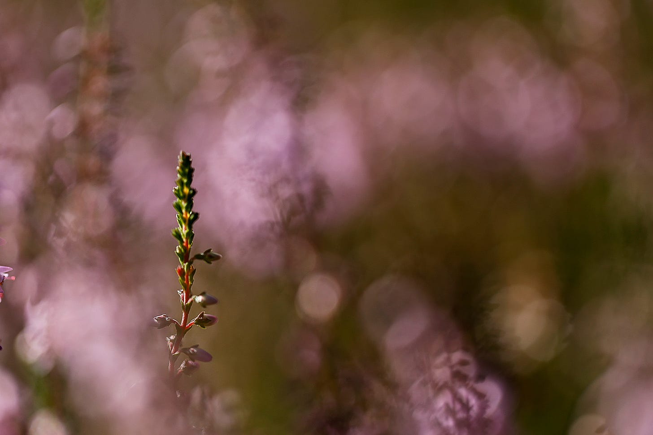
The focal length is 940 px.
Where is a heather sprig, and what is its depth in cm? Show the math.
Position in the image: (187, 278)
Opposite edges: (185, 153), (187, 374)
Apparent size = √((187 − 185)² + (374 − 153)²) = 221 px
Physical size ≈ 4.3 cm
Distance from the camera = focal length × physical size / apparent size = 940 × 4.3 / 221 = 18.3 cm
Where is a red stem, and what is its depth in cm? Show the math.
Position in the image: (183, 307)
Opposite edges: (173, 385), (189, 217)
Apparent size = √((189 − 173)² + (385 − 217)²) = 169 px
Physical size ≈ 3.2 cm
Distance from the camera = focal length × physical size / apparent size = 940 × 3.2 / 169 = 17.8 cm
